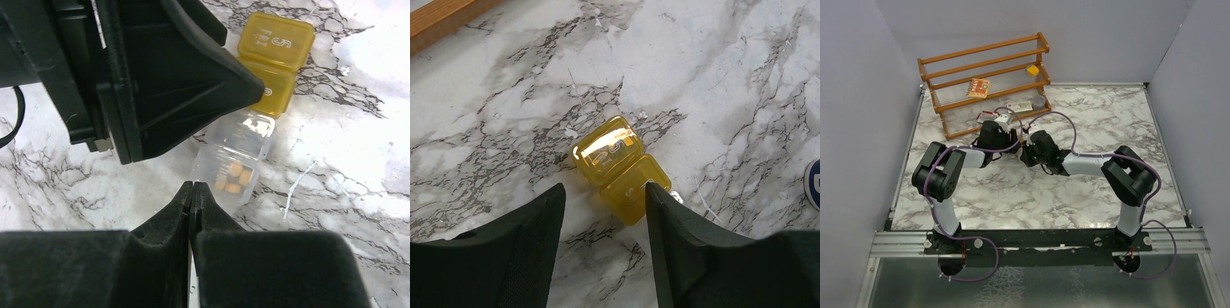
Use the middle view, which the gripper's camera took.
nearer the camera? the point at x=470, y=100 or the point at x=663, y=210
The point at x=663, y=210.
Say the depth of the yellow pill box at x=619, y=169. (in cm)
14.9 cm.
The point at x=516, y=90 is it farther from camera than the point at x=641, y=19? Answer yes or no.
No.
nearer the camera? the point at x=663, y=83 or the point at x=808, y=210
The point at x=663, y=83.
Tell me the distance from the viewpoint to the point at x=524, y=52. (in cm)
16.4 cm.
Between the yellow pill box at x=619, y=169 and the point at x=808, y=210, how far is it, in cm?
19.5 cm.
